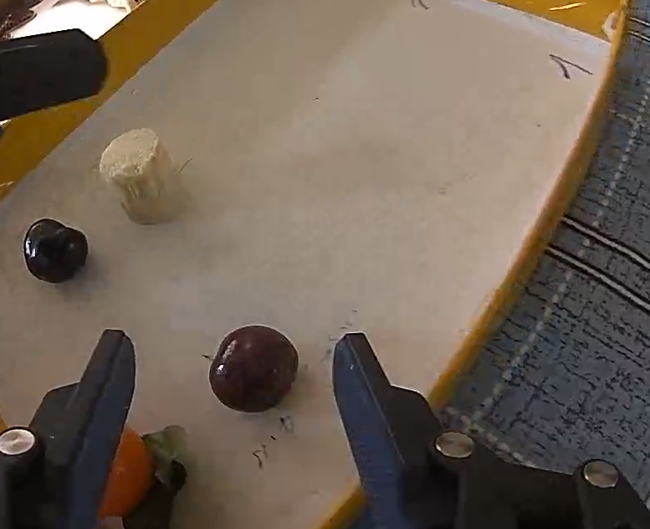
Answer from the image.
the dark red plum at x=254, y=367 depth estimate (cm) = 15.6
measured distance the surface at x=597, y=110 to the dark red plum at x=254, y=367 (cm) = 15.0
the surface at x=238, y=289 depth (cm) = 19.4
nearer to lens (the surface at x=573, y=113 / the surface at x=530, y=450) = surface at x=530, y=450
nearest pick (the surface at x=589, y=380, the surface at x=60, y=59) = surface at x=60, y=59
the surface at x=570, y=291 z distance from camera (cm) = 17.3
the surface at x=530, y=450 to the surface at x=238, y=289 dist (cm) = 12.1
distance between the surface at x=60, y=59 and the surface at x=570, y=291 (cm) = 17.6
